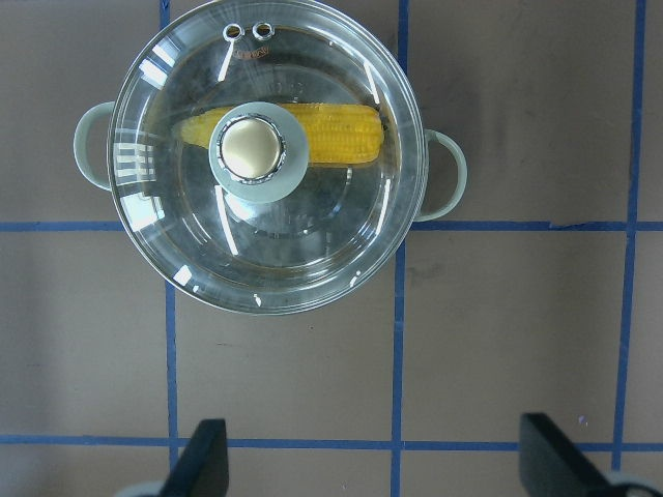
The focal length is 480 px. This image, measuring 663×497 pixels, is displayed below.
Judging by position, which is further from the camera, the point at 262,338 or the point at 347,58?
the point at 262,338

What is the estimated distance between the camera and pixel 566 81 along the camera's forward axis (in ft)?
1.58

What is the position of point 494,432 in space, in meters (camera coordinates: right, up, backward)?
(0.169, -0.202, -0.516)

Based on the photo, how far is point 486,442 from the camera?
51.8 cm

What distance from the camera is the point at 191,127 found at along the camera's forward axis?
416mm

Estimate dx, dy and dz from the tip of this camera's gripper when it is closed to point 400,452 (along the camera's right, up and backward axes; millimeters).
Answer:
(57, -167, -362)

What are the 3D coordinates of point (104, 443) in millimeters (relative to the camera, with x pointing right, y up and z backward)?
(-260, -221, -531)

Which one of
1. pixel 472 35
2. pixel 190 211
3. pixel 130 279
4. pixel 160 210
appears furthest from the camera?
pixel 130 279

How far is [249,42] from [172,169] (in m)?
0.12

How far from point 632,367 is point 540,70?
32.4cm

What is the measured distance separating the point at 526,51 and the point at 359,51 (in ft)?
0.71

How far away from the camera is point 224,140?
30.5cm

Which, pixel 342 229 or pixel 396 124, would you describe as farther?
pixel 342 229

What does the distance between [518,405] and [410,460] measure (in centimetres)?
13.1

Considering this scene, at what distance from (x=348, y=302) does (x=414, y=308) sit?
0.07 meters

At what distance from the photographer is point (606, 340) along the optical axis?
0.50 meters

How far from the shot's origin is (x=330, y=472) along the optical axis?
0.53 meters

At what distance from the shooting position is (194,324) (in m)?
0.52

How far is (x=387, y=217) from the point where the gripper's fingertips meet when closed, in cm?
23.1

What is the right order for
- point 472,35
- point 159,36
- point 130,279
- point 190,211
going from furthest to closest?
point 130,279, point 472,35, point 190,211, point 159,36

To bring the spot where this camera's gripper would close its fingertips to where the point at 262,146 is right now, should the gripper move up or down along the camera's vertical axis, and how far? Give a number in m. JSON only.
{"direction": "up", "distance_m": 0.123}

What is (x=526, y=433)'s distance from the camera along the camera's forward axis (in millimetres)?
139

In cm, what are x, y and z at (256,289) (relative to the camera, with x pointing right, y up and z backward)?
(-6.6, -3.6, -38.8)

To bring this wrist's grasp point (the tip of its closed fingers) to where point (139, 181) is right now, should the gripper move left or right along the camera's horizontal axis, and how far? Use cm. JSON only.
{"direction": "left", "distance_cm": 17.1}

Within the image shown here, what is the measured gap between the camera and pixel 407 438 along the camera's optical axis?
0.52m

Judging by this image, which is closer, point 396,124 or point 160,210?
point 396,124
